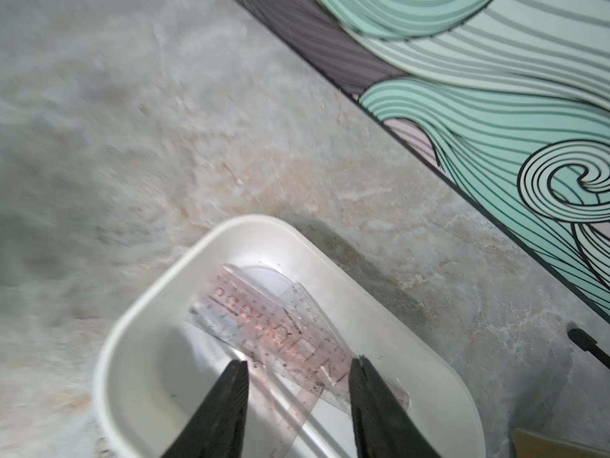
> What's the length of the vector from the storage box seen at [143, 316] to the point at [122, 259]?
7.5 centimeters.
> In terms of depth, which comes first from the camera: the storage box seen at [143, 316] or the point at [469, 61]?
The storage box seen at [143, 316].
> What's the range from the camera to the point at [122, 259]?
22.2 centimeters.
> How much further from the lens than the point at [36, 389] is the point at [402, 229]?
13.5 centimeters.
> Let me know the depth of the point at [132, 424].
15.4 centimeters.
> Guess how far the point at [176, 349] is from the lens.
20.8 centimeters.
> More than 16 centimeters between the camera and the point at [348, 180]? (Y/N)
Y.
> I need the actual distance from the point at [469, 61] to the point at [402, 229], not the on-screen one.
19.9 centimeters.
